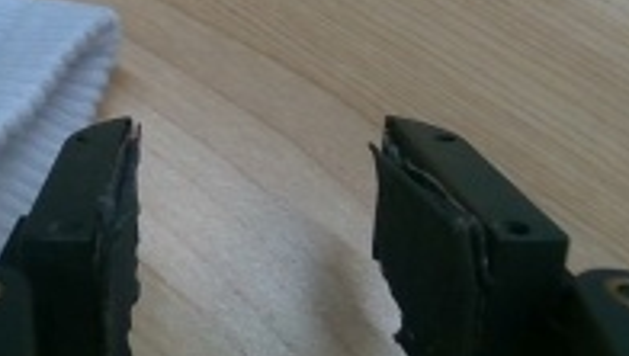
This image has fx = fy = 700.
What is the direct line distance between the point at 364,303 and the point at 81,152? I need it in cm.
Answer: About 6.4cm apart.
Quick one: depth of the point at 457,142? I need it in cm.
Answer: The camera is 9.5cm from the point at 457,142.
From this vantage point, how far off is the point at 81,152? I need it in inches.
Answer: I'd estimate 3.4in.
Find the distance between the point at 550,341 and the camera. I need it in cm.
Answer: About 7.8cm from the camera.
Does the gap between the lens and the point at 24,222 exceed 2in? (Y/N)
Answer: Y
